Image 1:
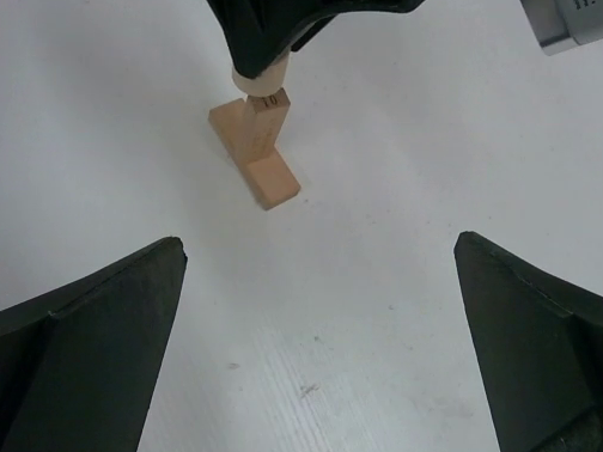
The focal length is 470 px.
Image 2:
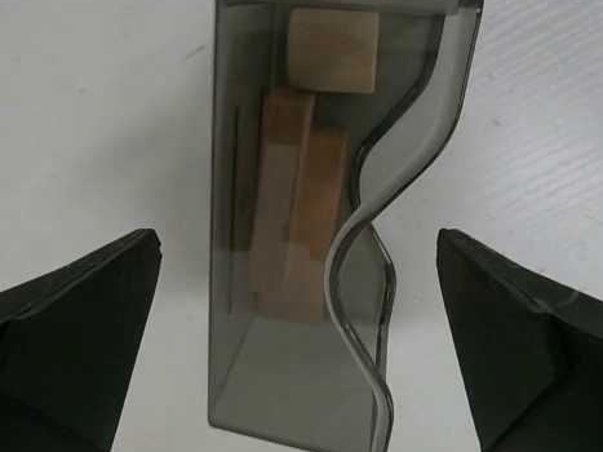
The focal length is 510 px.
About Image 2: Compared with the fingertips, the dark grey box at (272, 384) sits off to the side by 1.6 centimeters left.
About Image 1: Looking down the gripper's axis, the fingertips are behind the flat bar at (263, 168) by 15.9 centimeters.
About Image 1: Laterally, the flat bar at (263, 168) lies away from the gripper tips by 4.9 centimeters left.
